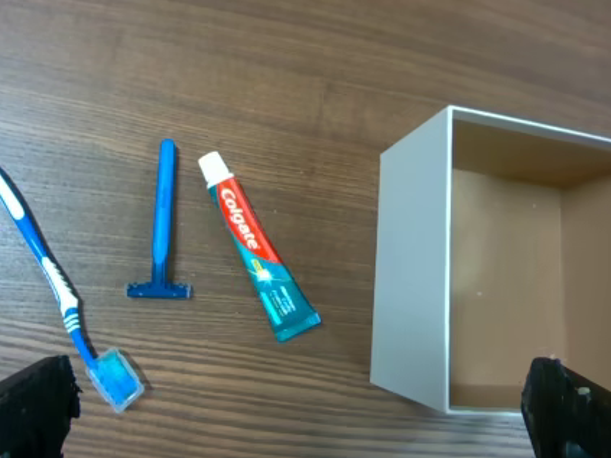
> Taking horizontal pixel position as a number rising toward the right, does the blue razor at <158, 288> score lower than the toothpaste tube at <292, 314>?
Yes
> Project the centers of the blue toothbrush at <113, 374> and the toothpaste tube at <292, 314> onto the image's horizontal axis. Which end of the resulting interval, right or left, comes from the toothpaste tube at <292, 314>?
Right
